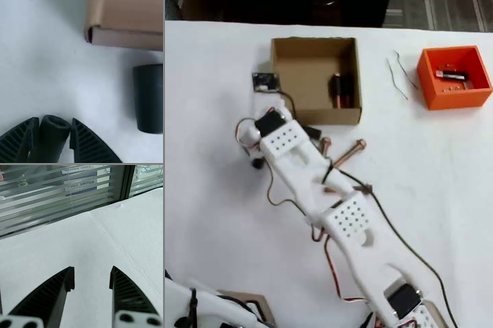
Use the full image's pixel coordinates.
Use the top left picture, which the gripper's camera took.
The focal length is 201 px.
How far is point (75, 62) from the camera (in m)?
0.124
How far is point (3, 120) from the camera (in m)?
0.139
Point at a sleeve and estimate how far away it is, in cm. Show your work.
Position in the image: (47, 148)
Edge pixels: (38, 143), (61, 152)
Size in the image = √((61 − 38)² + (152 − 143)²) = 25 px
Actual size ≈ 1.7 cm
Distance from the camera = focal length × actual size ÷ size in the image = 201 × 1.7 ÷ 25 = 13.7 cm
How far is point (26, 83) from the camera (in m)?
0.131
